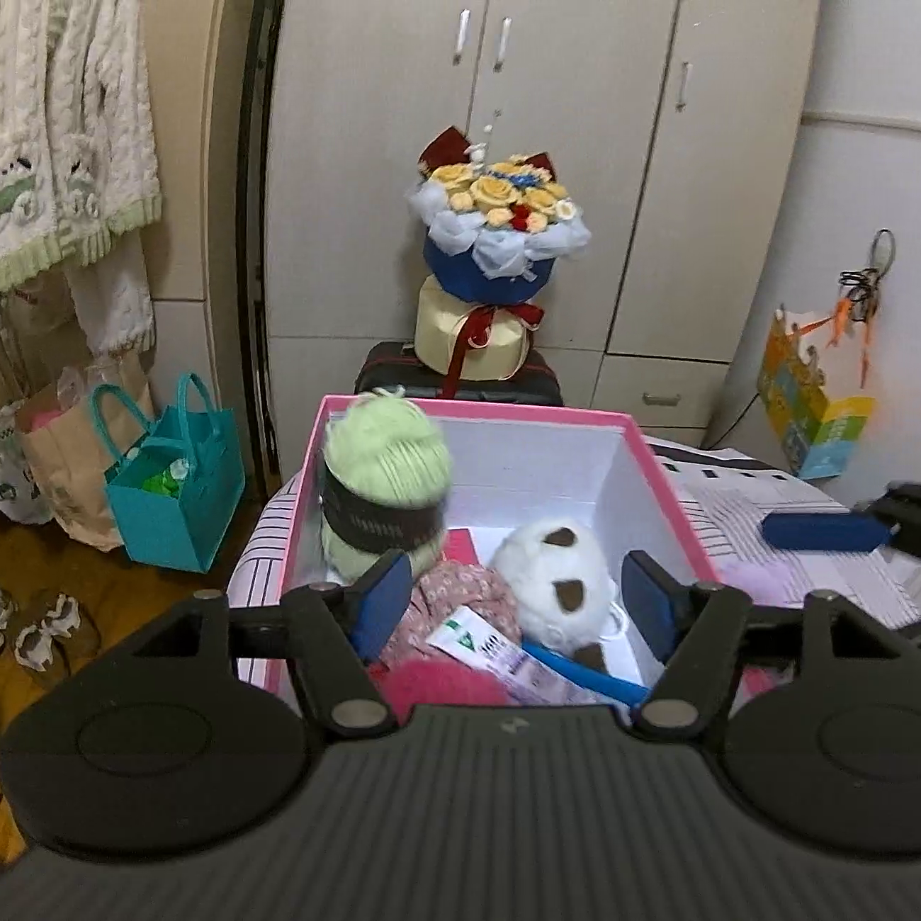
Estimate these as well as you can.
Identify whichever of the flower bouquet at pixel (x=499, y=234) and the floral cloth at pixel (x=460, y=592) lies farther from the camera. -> The flower bouquet, it's more distant.
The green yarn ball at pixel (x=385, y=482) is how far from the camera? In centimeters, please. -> 26.4 cm from the camera.
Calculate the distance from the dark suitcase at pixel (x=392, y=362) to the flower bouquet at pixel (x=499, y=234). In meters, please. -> Somewhere around 0.325 m.
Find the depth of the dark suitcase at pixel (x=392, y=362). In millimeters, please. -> Its depth is about 890 mm.
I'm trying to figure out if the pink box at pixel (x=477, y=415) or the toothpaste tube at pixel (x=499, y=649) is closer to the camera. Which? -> the toothpaste tube
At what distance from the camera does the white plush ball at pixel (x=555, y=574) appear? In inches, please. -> About 11.3 in from the camera.
